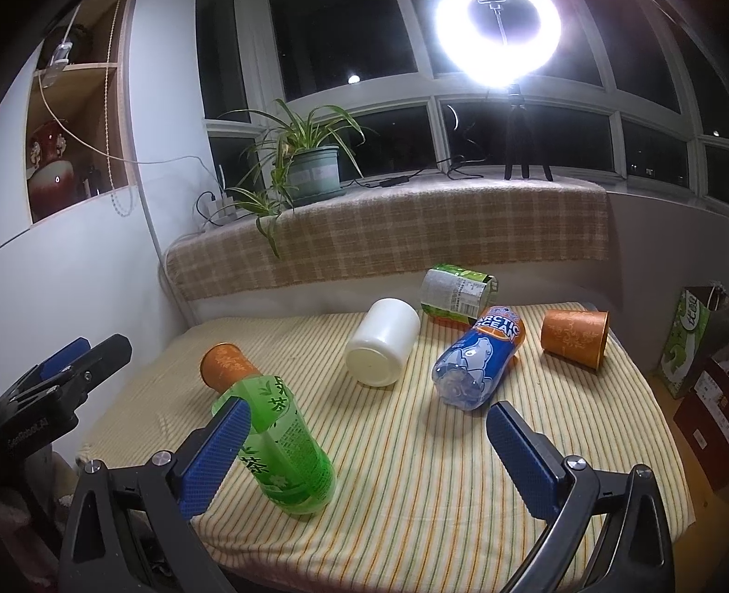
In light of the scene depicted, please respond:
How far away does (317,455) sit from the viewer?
0.19 metres

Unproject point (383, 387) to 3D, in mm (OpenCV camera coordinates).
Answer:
(23, 109, 330)

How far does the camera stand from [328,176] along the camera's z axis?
0.58m

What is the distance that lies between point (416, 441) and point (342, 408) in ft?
0.32

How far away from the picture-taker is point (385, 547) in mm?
155

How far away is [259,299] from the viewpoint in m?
0.58

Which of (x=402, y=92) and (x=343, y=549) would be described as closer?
(x=343, y=549)

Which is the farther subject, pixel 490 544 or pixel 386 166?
pixel 386 166

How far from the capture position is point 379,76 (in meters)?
0.95

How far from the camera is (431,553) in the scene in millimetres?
143

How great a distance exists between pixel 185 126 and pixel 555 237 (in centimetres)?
98.0

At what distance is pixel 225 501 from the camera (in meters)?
0.20

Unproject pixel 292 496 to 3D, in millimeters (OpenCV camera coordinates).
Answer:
(-56, 152, 174)

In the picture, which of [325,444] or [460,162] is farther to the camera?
[460,162]

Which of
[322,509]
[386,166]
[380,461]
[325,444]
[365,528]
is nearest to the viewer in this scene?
[365,528]

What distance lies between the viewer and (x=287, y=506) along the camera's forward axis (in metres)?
0.18

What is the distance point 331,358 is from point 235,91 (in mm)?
1291

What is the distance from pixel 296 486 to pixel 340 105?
1.28 meters

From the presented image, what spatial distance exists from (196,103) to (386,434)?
103.2 cm

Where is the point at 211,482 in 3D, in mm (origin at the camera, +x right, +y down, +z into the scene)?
(-49, 58, 67)

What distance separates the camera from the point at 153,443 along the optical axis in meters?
0.28

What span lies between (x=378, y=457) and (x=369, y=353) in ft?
0.37

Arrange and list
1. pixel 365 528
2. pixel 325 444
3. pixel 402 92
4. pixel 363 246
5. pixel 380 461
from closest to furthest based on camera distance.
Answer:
1. pixel 365 528
2. pixel 380 461
3. pixel 325 444
4. pixel 363 246
5. pixel 402 92
